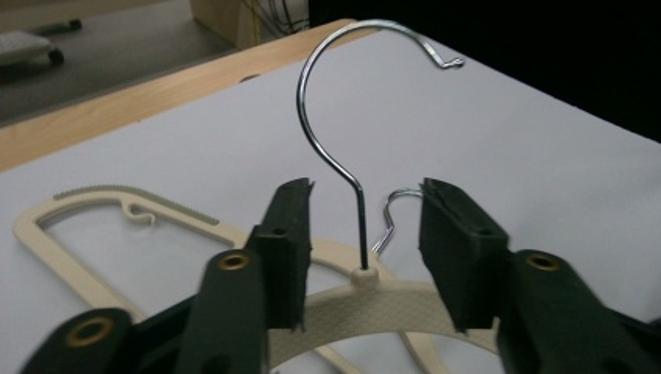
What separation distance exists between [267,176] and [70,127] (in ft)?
0.726

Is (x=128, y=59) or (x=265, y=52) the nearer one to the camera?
(x=265, y=52)

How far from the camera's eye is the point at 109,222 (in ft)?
0.794

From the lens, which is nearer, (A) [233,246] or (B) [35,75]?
(A) [233,246]

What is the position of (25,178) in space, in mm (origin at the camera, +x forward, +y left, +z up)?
(263, 239, 7)

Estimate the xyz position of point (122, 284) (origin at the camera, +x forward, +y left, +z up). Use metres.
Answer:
(0.212, 0.132, -0.062)

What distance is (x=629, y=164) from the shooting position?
0.328 metres

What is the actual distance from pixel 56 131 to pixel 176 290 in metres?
0.242

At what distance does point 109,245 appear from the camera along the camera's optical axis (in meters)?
0.230

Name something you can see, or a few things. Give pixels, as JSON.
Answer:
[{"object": "wire hook", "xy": [301, 100]}]

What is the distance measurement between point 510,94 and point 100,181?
0.431 meters

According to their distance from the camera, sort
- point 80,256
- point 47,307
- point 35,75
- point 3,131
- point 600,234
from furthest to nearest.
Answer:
point 35,75 → point 3,131 → point 600,234 → point 80,256 → point 47,307

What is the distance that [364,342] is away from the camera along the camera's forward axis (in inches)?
7.88

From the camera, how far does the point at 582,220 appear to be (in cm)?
27.7

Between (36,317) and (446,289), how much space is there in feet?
0.769

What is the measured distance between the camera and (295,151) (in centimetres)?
30.6

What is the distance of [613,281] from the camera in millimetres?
240

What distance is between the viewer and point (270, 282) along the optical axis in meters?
0.074
